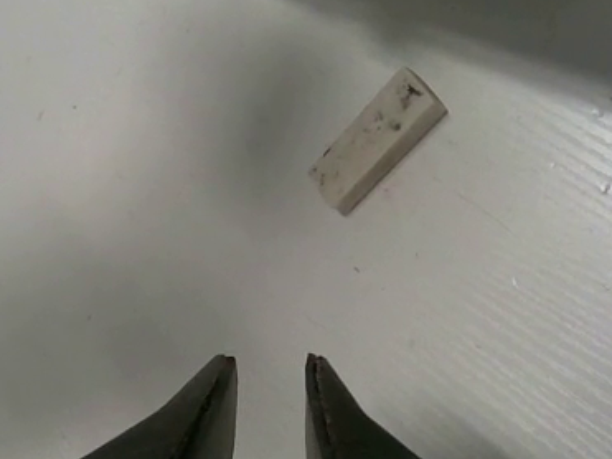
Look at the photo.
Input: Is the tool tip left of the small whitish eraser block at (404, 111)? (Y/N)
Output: Y
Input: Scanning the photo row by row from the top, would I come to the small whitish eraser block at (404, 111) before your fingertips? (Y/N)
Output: Y
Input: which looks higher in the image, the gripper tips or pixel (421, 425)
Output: The gripper tips
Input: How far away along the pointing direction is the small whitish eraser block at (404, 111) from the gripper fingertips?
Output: Around 112 mm
